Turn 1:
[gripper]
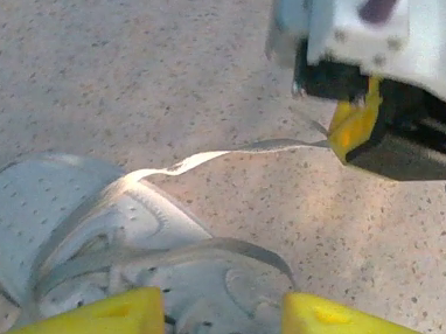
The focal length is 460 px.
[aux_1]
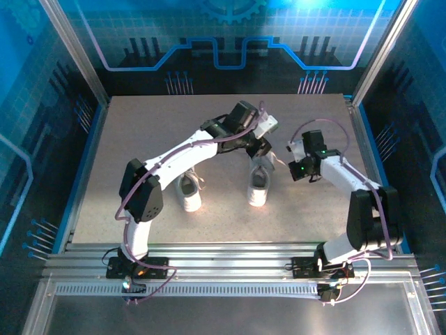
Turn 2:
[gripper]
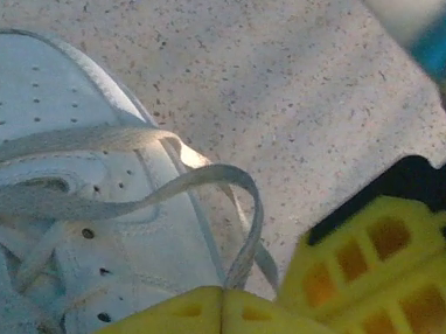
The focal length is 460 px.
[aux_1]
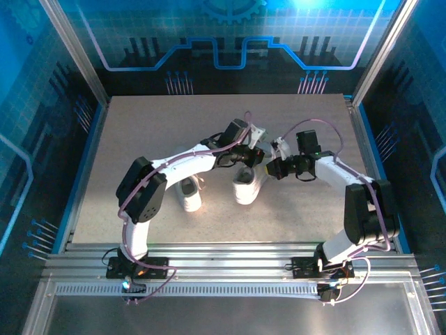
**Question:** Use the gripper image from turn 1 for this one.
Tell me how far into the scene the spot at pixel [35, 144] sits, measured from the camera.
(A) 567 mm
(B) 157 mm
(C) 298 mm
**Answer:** C

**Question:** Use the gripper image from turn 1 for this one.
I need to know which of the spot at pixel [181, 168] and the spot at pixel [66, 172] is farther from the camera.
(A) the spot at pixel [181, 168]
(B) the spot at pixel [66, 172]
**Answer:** A

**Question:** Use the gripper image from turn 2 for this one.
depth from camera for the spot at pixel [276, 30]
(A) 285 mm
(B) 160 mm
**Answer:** A

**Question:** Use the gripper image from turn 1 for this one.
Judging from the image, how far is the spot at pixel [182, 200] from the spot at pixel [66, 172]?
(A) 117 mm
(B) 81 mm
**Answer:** B

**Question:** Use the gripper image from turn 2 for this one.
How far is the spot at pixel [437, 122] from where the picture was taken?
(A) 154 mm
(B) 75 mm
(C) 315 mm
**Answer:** C

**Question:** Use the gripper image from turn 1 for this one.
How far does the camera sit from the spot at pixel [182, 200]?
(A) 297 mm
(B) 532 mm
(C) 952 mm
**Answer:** A

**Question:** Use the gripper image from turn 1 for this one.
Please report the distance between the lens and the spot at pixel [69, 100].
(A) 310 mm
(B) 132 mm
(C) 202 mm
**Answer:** A

